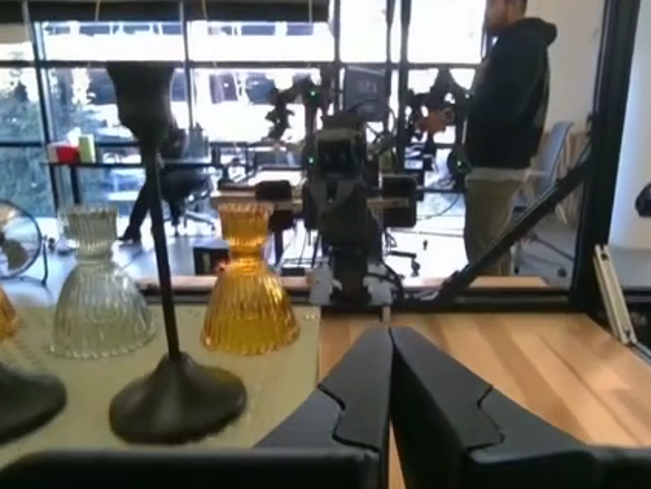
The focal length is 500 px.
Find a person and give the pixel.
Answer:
(504, 73)

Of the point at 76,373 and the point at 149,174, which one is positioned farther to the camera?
the point at 76,373

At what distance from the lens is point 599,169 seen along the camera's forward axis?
719 millimetres

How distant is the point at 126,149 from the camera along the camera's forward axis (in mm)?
4158

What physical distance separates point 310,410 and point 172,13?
4.988 metres

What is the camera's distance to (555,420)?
0.489m

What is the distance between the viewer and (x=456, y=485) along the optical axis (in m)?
0.060

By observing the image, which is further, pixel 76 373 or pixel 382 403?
pixel 76 373

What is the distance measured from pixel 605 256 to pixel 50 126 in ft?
15.333

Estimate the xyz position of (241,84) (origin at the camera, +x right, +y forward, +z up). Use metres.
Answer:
(-0.686, 4.219, 1.321)

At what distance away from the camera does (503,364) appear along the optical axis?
23.91 inches

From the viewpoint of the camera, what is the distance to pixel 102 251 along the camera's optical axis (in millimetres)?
338

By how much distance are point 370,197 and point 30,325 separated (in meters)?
0.380

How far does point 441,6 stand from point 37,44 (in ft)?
11.067

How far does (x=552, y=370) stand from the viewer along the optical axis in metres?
0.592

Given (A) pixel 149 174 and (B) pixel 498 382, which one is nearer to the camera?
(A) pixel 149 174

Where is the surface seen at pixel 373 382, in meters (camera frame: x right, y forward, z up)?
(0.007, 0.075, -0.021)

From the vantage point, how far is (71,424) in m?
0.263
